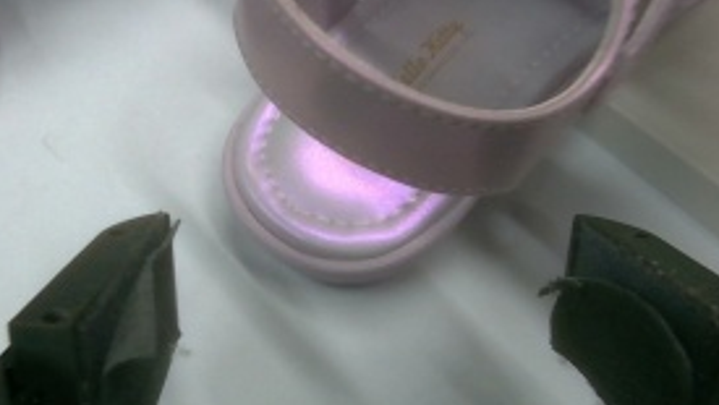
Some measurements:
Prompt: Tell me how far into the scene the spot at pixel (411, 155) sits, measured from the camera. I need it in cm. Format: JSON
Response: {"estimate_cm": 9.6}

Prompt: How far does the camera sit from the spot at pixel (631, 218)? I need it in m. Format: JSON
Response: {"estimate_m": 0.146}

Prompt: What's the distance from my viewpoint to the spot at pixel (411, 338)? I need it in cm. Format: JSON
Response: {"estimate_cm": 12.2}

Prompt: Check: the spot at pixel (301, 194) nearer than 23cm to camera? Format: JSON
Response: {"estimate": true}

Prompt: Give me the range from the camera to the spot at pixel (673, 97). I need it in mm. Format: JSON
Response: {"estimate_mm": 160}

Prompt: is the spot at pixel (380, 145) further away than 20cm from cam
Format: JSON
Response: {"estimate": false}

